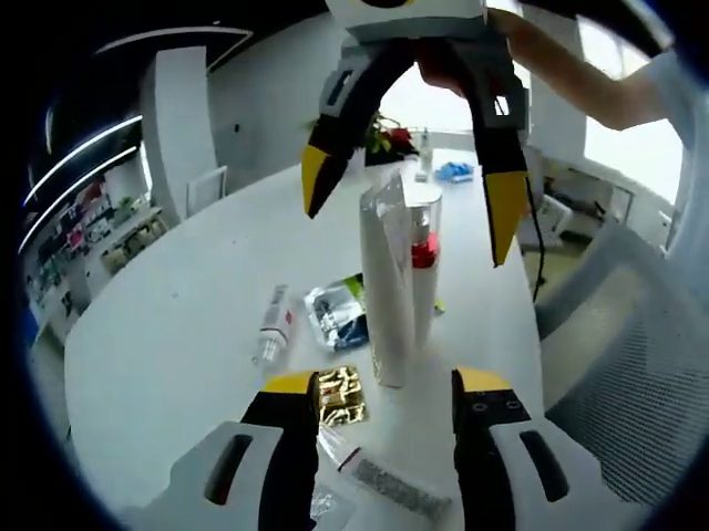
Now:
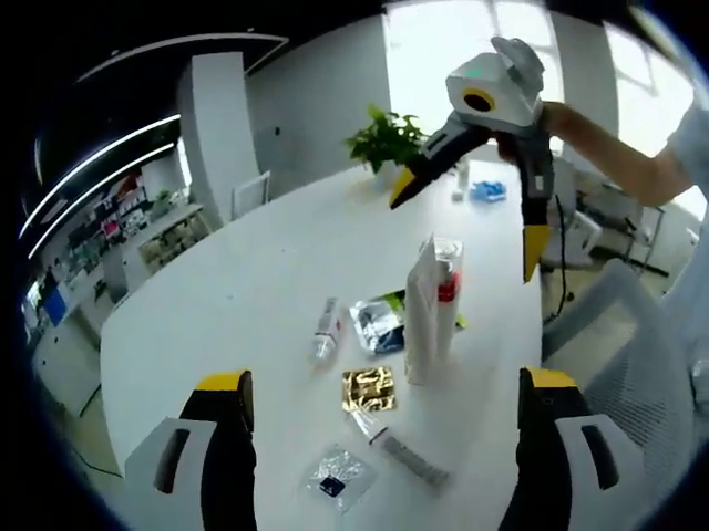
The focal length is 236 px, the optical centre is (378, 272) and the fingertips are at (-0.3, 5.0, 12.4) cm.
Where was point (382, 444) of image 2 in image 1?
[355, 471]
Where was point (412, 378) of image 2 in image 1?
[384, 379]
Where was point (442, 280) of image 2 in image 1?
[415, 238]
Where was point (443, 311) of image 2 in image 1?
[419, 284]
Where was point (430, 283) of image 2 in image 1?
[400, 236]
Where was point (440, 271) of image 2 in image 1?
[412, 223]
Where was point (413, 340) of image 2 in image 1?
[381, 325]
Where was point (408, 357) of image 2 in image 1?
[375, 352]
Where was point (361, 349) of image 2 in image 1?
[318, 345]
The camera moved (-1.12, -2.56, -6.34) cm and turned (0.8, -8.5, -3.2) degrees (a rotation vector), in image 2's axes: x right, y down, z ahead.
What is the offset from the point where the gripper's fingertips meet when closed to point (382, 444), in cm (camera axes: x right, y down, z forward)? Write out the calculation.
In image 1: (355, 471)
Lens distortion: too large to triangulate
Depth by eye: about 18.6 cm
Right of the camera: about 0.5 cm
Down from the camera: about 17.0 cm
From the fingertips = (right, down, depth) - fingertips = (0.5, 17.0, 18.6) - (-0.3, 5.0, 12.4) = (0.8, 12.0, 6.2) cm
Would the fingertips close on that exact spot? no
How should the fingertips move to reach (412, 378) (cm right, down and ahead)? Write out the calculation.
In image 1: (384, 379)
Lens distortion: small
With the camera's turn undone = (384, 379) rotated by (-0.8, 8.5, 3.2) degrees = (413, 386)
Shift in y = 386 - 378 = 8 px, too small to triangulate
Depth by eye: about 22.7 cm
Right of the camera: about 3.6 cm
Down from the camera: about 11.2 cm
From the fingertips = (right, down, depth) - fingertips = (3.6, 11.2, 22.7) - (-0.3, 5.0, 12.4) = (3.9, 6.2, 10.3) cm
Would the fingertips close on that exact spot? no
